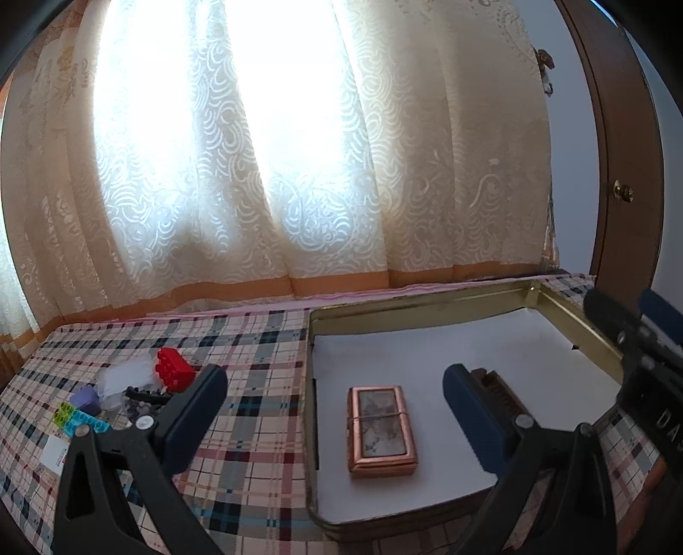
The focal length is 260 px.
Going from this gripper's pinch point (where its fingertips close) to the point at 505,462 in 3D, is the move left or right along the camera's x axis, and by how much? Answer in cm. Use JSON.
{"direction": "right", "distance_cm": 5.0}

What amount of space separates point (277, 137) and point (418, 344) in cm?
29.0

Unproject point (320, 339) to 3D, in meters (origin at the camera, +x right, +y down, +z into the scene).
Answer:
(-0.014, 0.048, 0.262)

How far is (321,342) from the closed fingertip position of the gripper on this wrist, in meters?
0.131

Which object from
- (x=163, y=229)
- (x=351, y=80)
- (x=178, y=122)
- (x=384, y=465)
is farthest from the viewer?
(x=163, y=229)

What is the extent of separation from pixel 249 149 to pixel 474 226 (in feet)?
1.083

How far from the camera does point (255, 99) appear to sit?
0.819 feet

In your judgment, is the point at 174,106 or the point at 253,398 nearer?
the point at 253,398

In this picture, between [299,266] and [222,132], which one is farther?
[299,266]

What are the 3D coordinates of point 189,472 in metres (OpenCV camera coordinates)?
(-0.111, 0.138, 0.142)

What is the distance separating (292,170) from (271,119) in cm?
7.4

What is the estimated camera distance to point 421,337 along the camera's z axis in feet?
0.858

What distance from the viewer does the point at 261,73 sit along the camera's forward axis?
0.230 meters

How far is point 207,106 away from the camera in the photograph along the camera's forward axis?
0.235 meters

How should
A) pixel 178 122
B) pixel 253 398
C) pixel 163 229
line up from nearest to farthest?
1. pixel 253 398
2. pixel 178 122
3. pixel 163 229

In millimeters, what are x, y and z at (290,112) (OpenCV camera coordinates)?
(-52, -217, 257)

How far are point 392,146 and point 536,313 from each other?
0.286 meters

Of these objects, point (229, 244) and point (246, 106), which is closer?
point (246, 106)

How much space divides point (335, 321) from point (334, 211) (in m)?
0.145

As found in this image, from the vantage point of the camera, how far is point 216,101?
232 mm

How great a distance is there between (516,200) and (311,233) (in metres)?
0.325

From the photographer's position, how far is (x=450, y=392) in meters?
0.095

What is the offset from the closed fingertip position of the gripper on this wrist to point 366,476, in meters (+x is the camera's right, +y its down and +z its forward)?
(0.021, 0.082, 0.004)

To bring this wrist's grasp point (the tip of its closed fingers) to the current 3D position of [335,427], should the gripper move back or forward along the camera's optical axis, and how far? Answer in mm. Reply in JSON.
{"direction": "forward", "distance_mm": 46}

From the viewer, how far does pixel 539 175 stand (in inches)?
11.70

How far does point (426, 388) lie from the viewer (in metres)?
0.200

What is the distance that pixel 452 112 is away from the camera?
259 millimetres
